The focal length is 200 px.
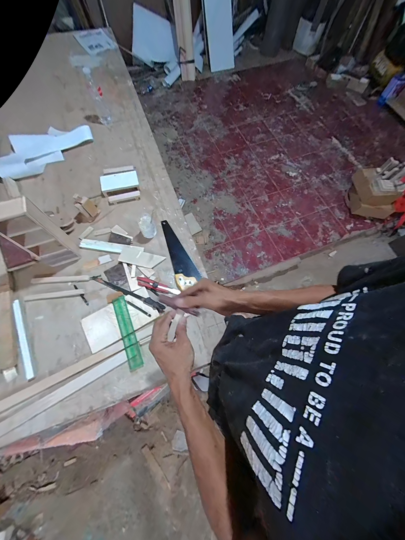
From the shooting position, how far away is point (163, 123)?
6.986ft

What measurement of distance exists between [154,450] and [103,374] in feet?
2.924

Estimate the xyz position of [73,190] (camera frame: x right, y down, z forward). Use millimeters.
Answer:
(-614, -380, 931)

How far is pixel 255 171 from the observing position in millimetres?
1795

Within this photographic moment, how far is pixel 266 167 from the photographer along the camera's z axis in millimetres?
1806

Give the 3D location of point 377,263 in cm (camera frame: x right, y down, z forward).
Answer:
(28.4, -1.0, 31.8)

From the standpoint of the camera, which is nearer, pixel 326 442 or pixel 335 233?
pixel 326 442

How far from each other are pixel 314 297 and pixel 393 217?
1.778 m

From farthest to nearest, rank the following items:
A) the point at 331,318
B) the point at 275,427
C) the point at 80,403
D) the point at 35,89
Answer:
the point at 35,89 > the point at 80,403 > the point at 331,318 > the point at 275,427

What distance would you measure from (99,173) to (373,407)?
46.24 inches

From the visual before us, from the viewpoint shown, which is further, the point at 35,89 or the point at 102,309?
the point at 35,89

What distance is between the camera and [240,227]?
155.5cm

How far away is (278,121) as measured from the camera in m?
2.119

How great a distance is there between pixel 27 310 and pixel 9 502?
1.219 m

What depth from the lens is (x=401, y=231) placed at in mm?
1613

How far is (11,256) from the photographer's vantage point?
29.58 inches

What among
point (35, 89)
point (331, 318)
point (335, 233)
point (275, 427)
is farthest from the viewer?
point (335, 233)

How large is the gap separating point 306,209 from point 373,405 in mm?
1737

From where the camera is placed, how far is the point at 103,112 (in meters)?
1.099

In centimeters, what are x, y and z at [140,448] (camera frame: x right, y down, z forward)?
(-36.2, 104.8, 115.2)

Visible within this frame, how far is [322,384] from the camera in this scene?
204 millimetres

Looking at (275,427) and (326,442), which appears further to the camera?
(275,427)

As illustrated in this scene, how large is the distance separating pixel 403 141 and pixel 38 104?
2.974 m
